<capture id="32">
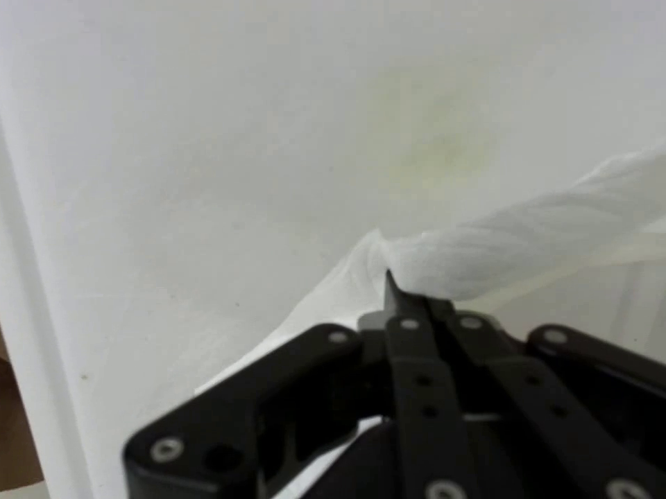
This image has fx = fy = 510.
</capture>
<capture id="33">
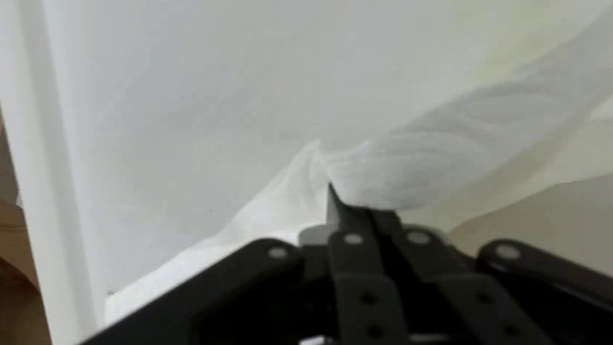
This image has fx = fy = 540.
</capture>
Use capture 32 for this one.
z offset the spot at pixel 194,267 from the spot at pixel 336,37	0.03 metres
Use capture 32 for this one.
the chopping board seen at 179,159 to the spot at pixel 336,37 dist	0.07 metres
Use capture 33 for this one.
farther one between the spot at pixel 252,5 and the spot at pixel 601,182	The spot at pixel 601,182
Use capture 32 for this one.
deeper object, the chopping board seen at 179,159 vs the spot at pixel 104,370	The spot at pixel 104,370
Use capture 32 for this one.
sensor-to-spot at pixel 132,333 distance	0.21 metres
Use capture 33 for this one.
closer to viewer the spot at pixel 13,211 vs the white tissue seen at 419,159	The white tissue seen at 419,159
